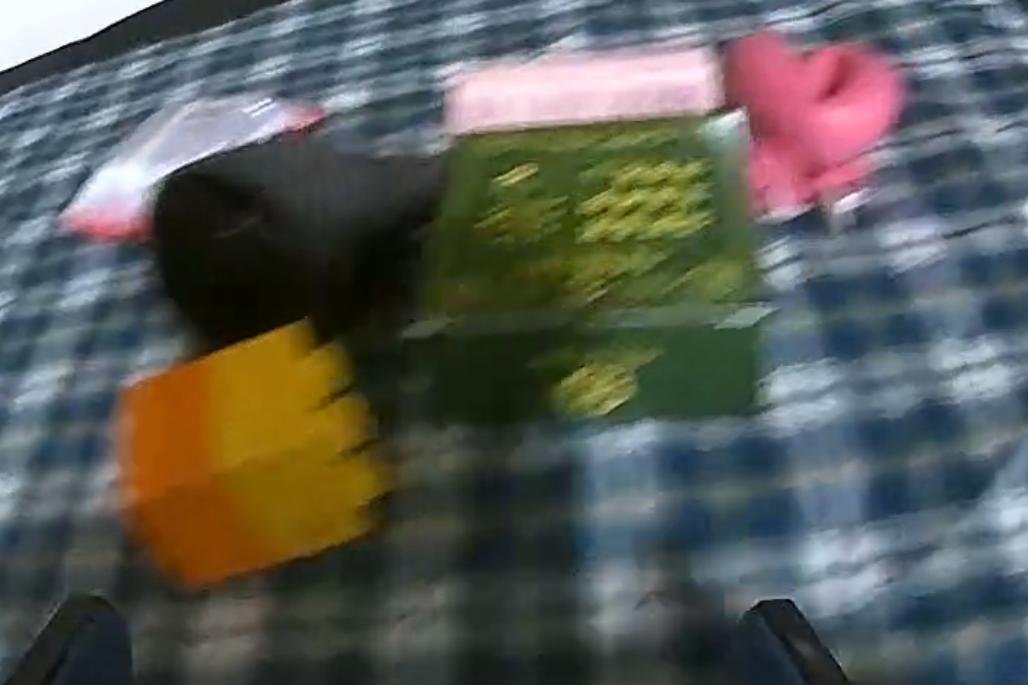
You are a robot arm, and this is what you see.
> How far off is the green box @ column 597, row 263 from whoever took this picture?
Estimated at 16.4 centimeters.
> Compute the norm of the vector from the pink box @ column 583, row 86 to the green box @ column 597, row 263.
About 8.2 centimeters.
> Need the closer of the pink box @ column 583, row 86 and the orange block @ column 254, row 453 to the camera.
The orange block is closest.
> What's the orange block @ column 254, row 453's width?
Looks like 4.8 centimeters.
